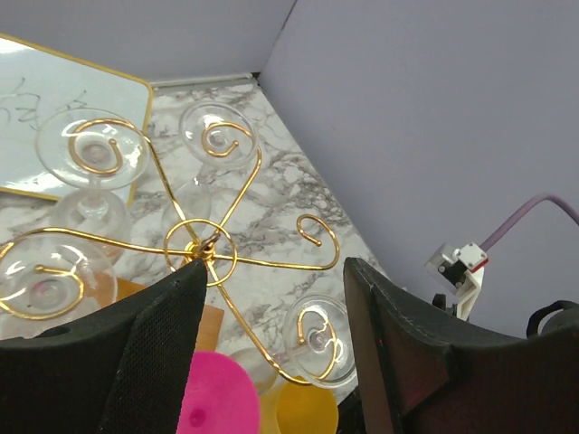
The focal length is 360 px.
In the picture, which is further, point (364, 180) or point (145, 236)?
point (364, 180)

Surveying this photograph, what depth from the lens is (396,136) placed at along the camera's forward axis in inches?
28.74

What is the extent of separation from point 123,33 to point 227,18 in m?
0.214

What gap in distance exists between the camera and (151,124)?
698mm

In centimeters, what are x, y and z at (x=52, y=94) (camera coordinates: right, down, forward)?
(-34.9, -18.4, 50.8)

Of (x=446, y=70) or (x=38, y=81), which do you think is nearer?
(x=38, y=81)

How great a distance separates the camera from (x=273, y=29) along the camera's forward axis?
0.837 meters

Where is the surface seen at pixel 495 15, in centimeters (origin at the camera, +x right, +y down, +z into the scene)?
(31.0, -31.5, 53.6)

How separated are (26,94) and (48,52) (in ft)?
0.221

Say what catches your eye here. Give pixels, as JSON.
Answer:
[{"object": "rack", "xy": [200, 252]}]

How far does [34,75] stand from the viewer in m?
0.496

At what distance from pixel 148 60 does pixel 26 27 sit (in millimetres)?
213

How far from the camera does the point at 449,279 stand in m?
0.316

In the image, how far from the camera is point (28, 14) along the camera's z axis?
0.517m

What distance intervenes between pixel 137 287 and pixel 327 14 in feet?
2.160

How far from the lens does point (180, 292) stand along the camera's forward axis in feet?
0.365

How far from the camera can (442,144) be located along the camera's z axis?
26.19 inches

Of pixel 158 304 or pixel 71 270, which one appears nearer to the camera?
pixel 158 304
